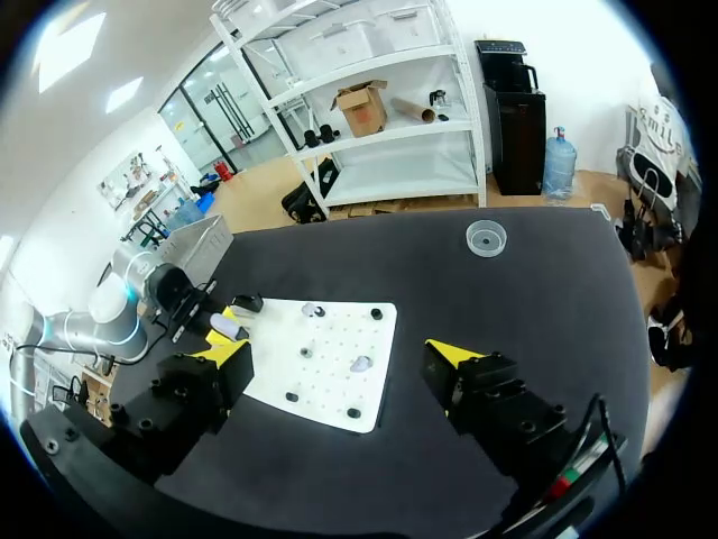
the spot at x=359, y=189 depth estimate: 1655 millimetres
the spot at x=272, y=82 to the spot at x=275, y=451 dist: 3298 millimetres
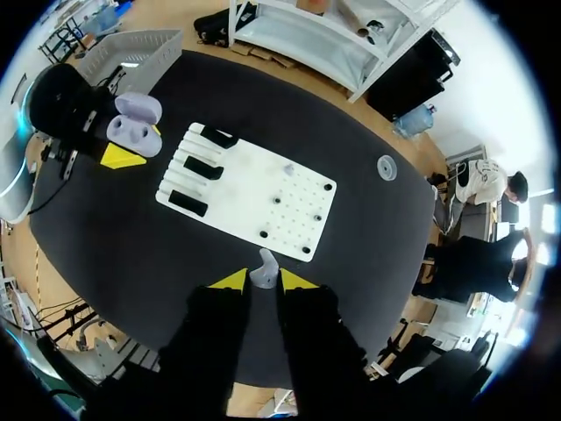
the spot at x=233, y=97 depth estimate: 326 millimetres
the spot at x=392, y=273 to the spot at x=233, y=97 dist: 538 millimetres
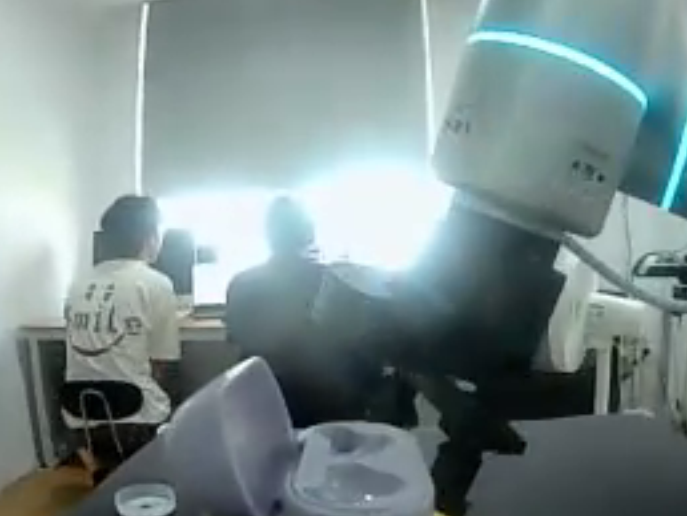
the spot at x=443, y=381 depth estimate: 255 millimetres
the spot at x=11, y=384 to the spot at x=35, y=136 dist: 1180 millimetres
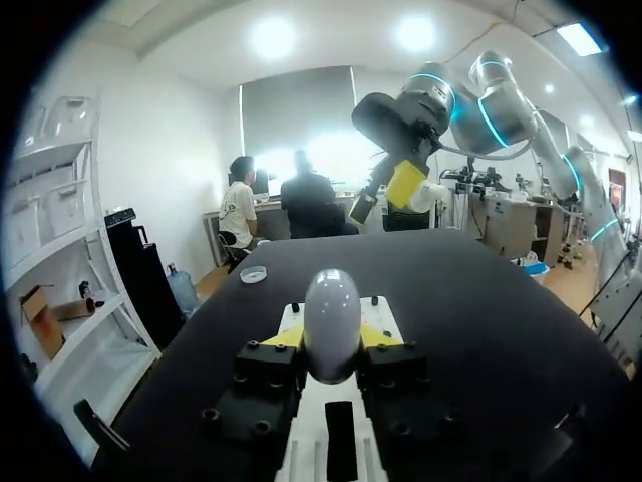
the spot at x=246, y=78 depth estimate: 2045 millimetres
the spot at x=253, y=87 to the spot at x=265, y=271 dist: 3044 millimetres
